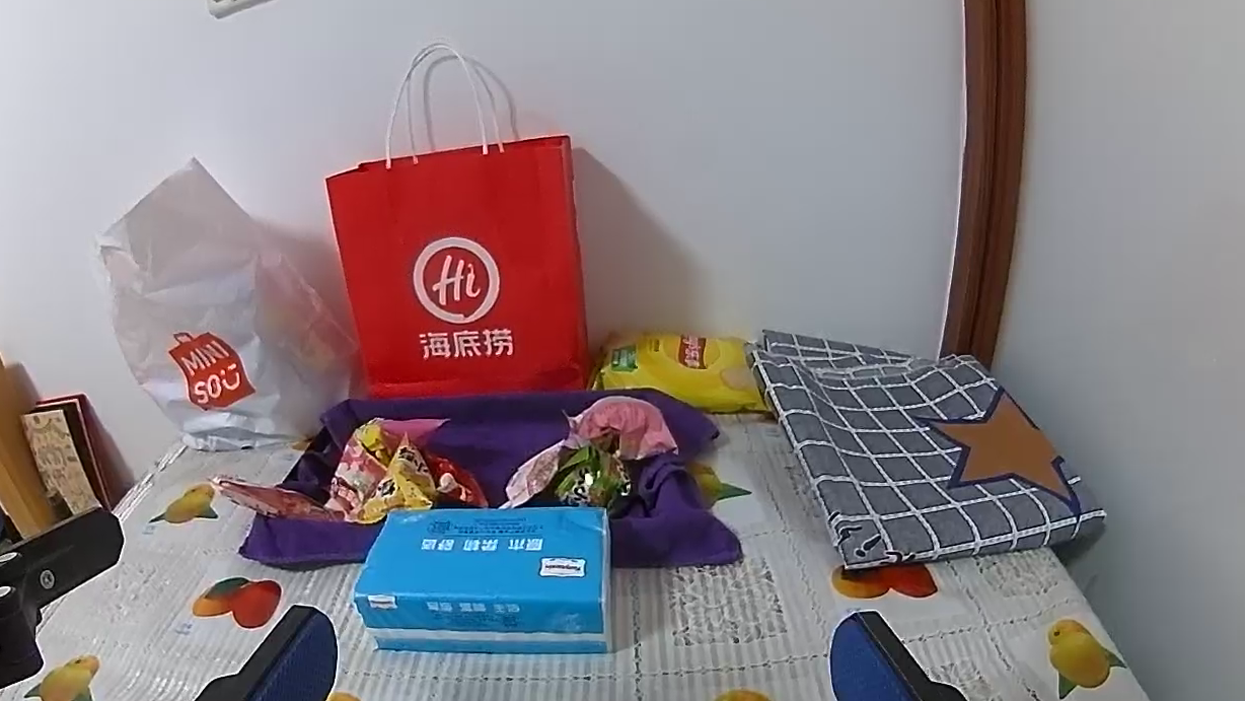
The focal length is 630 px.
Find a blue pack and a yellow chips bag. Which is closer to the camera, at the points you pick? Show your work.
Blue pack: at (450, 580), depth ≈ 36.3 cm
Yellow chips bag: at (699, 369), depth ≈ 63.1 cm
Compare the depths: 36.3 < 63.1
Answer: blue pack
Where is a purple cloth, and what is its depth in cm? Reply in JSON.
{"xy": [490, 433], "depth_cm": 60.9}
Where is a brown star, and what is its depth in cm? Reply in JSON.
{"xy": [1003, 442], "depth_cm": 49.4}
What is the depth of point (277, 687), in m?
0.084
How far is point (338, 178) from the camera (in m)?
0.512
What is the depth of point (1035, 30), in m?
0.405
